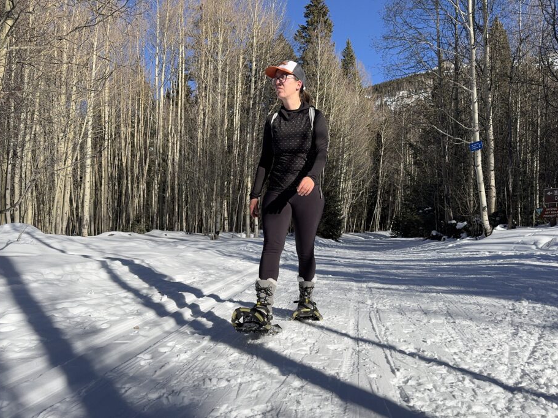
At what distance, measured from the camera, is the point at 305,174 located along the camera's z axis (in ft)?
8.60

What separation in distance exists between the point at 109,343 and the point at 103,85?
8607mm

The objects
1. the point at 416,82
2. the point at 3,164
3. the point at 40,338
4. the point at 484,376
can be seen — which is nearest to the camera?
the point at 484,376

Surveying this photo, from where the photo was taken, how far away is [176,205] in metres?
21.8

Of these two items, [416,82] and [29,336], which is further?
[416,82]

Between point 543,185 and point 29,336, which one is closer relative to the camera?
point 29,336

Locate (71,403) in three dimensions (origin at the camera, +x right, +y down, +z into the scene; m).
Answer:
(-0.77, 0.73, 1.42)

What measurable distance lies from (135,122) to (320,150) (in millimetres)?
21621

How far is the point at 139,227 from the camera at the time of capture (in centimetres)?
2057

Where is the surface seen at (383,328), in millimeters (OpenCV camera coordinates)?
(683, 783, 2466)

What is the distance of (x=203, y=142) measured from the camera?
15734mm

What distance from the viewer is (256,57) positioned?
16.9 meters

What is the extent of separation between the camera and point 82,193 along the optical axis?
19.2 meters

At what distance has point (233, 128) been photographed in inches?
626

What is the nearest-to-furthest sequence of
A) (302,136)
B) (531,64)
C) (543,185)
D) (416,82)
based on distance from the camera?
(302,136) < (416,82) < (531,64) < (543,185)

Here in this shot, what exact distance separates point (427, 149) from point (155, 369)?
2199 cm

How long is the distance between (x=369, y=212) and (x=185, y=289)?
138 ft

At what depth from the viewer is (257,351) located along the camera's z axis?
2.03 m

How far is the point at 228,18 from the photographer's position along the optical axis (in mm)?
16450

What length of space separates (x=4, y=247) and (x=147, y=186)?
23.6 metres

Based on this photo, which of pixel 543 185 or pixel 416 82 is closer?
pixel 416 82

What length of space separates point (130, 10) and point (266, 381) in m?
5.22

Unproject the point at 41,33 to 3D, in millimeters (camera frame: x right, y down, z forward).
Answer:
(-3408, -2523, 5491)
